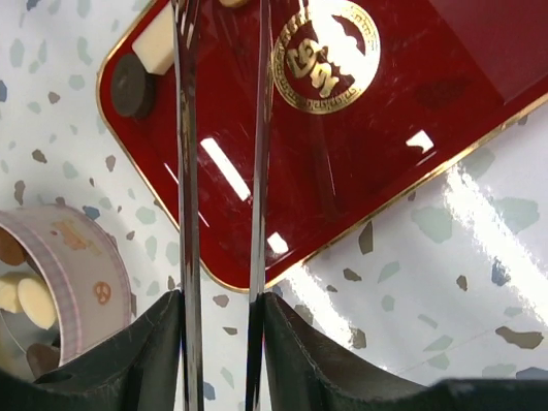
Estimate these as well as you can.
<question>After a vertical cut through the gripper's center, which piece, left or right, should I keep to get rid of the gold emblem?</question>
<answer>left</answer>
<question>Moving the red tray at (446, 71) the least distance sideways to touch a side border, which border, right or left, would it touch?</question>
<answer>right</answer>
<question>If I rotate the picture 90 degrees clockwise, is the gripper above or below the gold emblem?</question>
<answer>above</answer>
